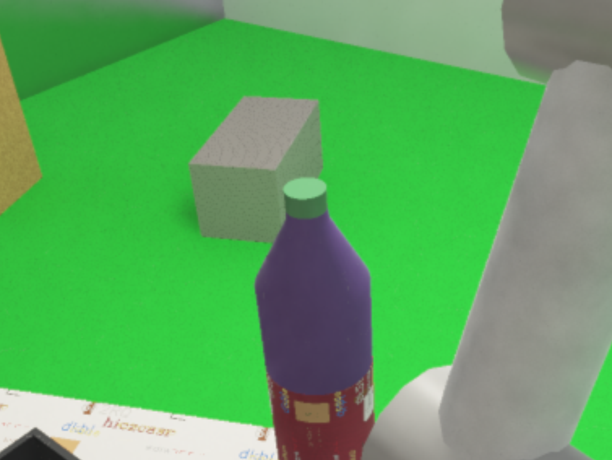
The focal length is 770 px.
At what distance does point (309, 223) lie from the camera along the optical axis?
53.9 centimetres

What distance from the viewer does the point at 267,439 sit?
75.7cm

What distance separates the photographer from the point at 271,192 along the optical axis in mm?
2388

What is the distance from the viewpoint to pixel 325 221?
54.6 centimetres

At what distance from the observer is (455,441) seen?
427 mm

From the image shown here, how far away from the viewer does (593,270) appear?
0.38 metres

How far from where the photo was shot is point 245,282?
2.33m

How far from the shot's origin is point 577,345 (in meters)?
0.39

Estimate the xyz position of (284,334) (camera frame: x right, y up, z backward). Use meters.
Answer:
(-0.015, -0.076, -0.563)

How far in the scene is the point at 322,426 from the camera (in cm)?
60.6

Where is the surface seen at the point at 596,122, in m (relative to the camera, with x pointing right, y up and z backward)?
(0.135, 0.050, -0.360)
